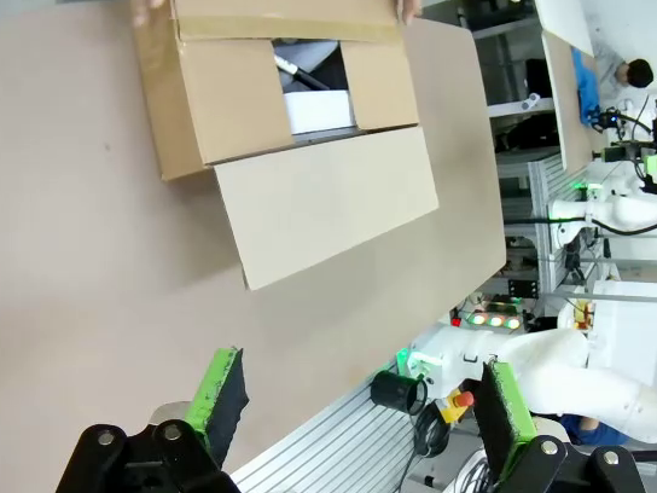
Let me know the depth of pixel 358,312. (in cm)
Its depth is about 68.4 cm.
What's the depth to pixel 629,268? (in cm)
234.7 cm from the camera.
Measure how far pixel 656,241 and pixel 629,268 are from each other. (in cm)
I get 41.1 cm.
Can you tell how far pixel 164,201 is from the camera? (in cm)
Somewhere near 46.6 cm.
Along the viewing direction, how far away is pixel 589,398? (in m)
Approximately 0.709 m.
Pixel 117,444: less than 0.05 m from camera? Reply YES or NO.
NO
